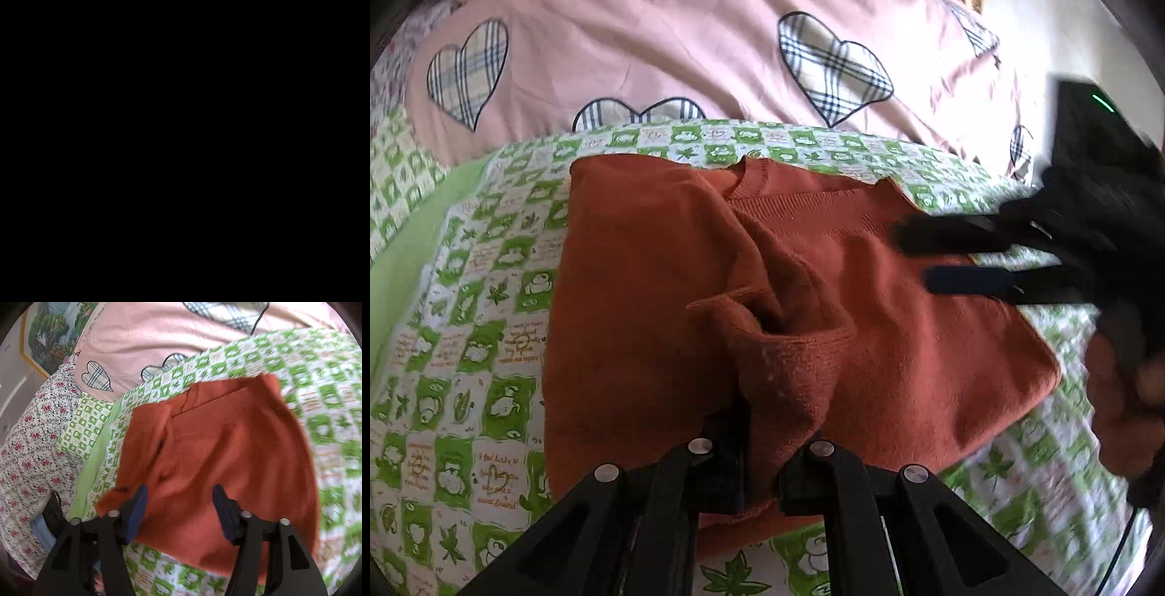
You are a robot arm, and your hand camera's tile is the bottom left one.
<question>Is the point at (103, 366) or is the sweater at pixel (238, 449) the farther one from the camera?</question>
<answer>point at (103, 366)</answer>
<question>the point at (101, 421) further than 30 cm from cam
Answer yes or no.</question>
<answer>yes</answer>
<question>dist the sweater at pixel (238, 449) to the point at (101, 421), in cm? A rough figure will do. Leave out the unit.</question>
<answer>67</answer>
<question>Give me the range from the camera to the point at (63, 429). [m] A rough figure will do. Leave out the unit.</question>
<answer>0.55</answer>
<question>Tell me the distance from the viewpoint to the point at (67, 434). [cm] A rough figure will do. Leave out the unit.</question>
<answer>54</answer>
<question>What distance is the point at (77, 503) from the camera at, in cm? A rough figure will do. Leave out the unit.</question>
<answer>45</answer>
